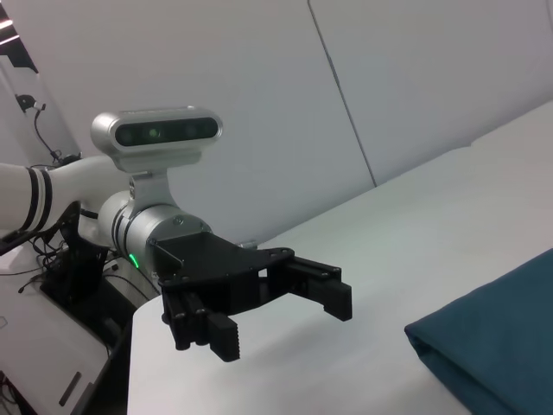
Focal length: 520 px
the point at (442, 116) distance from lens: 89cm
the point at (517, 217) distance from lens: 58cm
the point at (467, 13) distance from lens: 84cm
